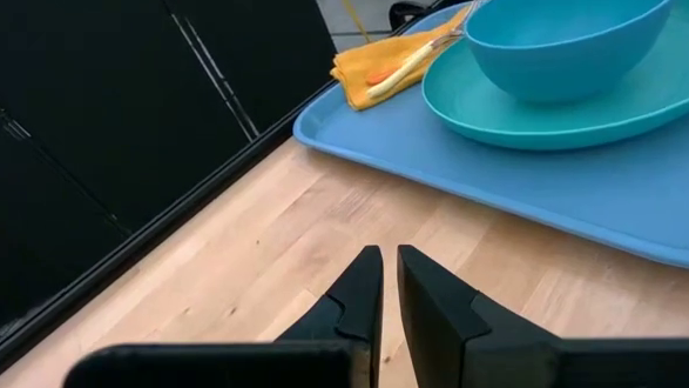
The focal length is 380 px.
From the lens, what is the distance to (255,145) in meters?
0.470

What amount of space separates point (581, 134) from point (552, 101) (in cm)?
6.0

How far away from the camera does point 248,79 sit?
2198mm

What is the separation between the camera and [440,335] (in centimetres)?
6.9

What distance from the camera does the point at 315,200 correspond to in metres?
0.375

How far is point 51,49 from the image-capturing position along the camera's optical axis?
1.615 m

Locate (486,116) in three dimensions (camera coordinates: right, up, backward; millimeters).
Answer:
(135, 73, -358)

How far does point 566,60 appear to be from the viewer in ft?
0.866

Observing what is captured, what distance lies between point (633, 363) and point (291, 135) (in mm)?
478

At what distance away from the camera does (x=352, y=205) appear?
347 mm

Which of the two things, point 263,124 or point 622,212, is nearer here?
point 622,212

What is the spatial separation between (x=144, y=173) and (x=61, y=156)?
1.196 ft

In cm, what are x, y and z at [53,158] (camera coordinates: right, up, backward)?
(-134.1, 16.5, -175.0)

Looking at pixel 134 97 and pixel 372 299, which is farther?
pixel 134 97

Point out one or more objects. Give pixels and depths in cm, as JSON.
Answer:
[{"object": "smooth turquoise bowl", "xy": [558, 28], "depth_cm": 35.1}]

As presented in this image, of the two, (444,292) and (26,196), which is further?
(26,196)

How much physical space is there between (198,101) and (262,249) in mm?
1938

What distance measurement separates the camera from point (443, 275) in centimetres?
8.4
